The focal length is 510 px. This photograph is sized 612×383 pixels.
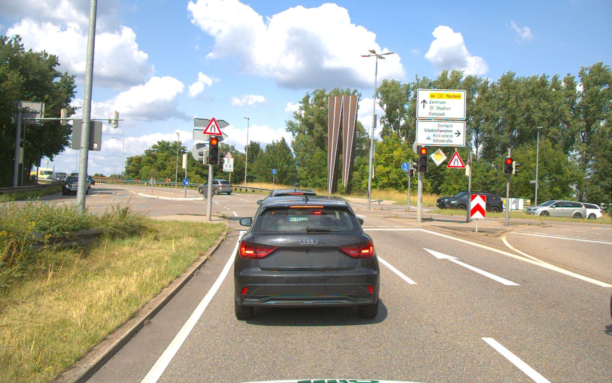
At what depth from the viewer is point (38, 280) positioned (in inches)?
263

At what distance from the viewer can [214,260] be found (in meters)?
11.0

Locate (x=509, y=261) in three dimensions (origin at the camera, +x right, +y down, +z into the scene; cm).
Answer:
(431, 152, 1118)

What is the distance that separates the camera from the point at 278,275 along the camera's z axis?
564 cm

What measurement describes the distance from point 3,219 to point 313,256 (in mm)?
4483

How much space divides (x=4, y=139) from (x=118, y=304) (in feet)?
135

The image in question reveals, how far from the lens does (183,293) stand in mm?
7530

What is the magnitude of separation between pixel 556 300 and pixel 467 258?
4172 millimetres

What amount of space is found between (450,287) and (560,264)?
4263mm

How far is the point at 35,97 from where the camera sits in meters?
41.6

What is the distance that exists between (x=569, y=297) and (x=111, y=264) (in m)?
7.27

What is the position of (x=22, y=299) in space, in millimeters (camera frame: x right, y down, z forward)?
(-3259, 1193, 5813)

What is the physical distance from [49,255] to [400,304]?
5.11 meters

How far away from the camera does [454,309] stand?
6708mm

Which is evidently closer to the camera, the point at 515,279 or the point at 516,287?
the point at 516,287

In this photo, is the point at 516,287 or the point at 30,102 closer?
the point at 516,287

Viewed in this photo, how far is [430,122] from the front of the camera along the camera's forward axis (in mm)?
23569

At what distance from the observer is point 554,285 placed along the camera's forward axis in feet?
28.0

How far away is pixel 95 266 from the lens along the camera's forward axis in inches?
321

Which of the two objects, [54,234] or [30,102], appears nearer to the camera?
[54,234]

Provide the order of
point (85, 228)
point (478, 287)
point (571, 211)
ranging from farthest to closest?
point (571, 211), point (85, 228), point (478, 287)

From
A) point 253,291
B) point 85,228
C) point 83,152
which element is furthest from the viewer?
point 83,152

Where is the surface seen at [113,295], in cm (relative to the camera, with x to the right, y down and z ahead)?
(-254, 131, 662)
